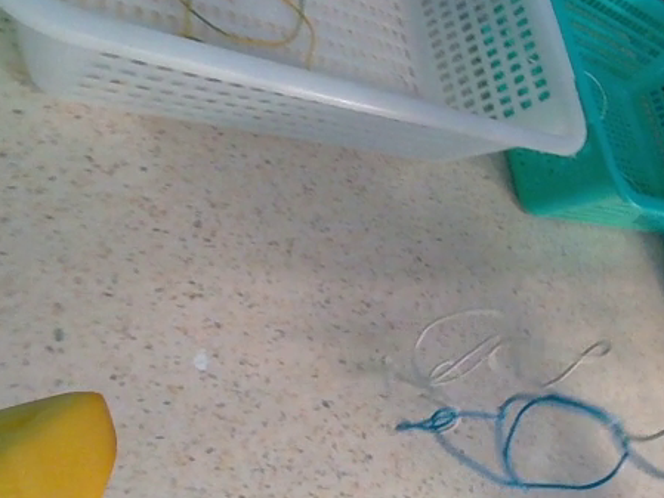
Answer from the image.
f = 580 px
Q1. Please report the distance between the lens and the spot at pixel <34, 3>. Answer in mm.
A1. 183

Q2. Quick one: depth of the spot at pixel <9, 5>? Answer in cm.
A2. 18.1

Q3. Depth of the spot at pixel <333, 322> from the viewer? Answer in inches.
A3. 13.2

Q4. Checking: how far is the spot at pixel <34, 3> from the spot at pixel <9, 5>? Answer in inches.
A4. 0.3

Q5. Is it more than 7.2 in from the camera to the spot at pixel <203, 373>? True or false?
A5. true

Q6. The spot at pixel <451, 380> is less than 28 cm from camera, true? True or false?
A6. false

